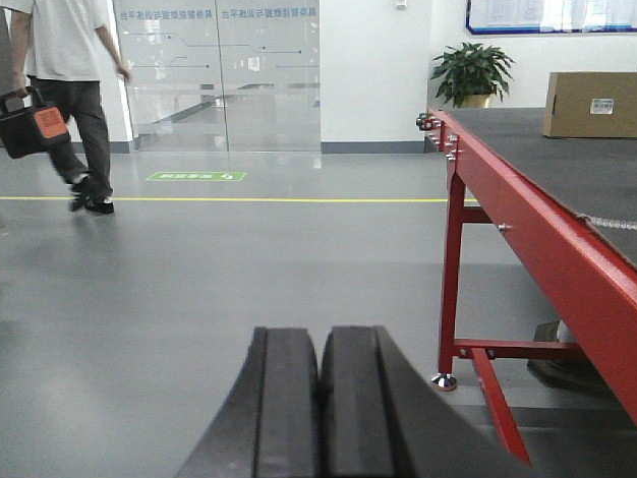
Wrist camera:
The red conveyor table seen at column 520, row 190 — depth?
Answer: The camera is 0.844 metres from the red conveyor table seen at column 520, row 190.
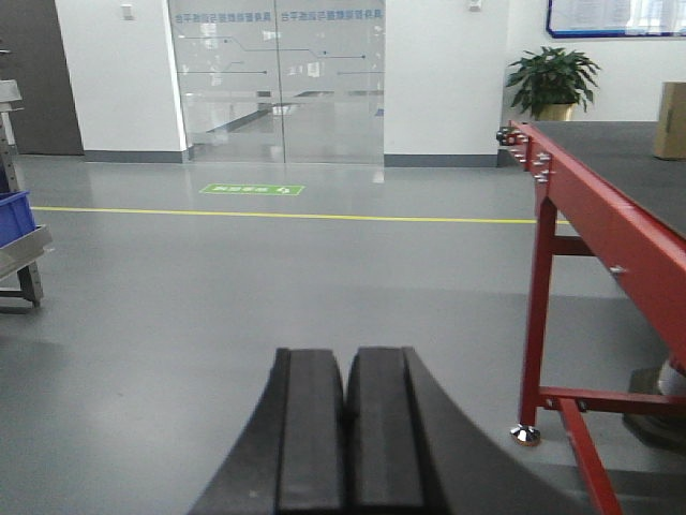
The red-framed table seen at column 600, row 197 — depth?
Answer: The camera is 0.876 metres from the red-framed table seen at column 600, row 197.
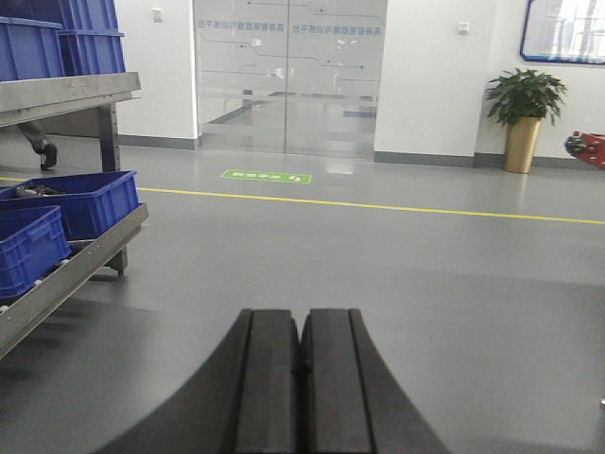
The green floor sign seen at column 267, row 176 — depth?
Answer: The camera is 3.838 metres from the green floor sign seen at column 267, row 176.
